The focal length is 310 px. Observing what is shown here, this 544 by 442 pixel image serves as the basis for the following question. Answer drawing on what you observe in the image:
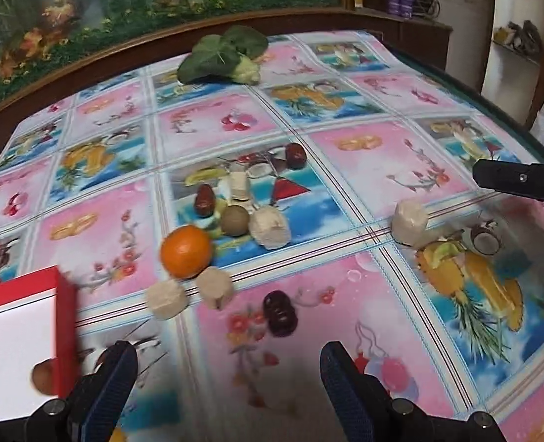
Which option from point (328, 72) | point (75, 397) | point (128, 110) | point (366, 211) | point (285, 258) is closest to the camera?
point (75, 397)

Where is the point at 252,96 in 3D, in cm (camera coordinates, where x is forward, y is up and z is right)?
(38.3, 16.6, -2.1)

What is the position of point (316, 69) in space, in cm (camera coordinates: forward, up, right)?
(45.7, 25.1, 8.0)

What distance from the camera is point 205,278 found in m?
0.177

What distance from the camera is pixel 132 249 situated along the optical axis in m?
0.213

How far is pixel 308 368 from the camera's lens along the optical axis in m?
0.149

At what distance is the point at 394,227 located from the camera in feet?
0.665

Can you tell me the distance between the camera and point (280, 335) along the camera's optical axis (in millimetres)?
161

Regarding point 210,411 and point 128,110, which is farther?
point 128,110

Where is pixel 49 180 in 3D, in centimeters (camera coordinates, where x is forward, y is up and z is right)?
(29.7, 6.0, -26.6)

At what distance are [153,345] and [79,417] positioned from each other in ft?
0.361

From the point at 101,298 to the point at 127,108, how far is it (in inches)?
13.08

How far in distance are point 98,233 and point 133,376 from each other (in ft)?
0.572

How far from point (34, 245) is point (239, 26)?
39.0cm

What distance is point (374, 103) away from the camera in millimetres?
363

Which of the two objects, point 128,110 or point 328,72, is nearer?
point 128,110

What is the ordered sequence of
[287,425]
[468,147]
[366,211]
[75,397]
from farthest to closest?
[468,147] → [366,211] → [287,425] → [75,397]

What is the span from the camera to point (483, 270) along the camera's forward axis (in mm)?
187

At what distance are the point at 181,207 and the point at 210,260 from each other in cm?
7.4

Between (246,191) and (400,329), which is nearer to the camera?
(400,329)

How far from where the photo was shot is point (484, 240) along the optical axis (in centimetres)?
20.7

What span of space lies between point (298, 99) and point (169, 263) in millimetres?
284

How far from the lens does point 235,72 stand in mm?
399
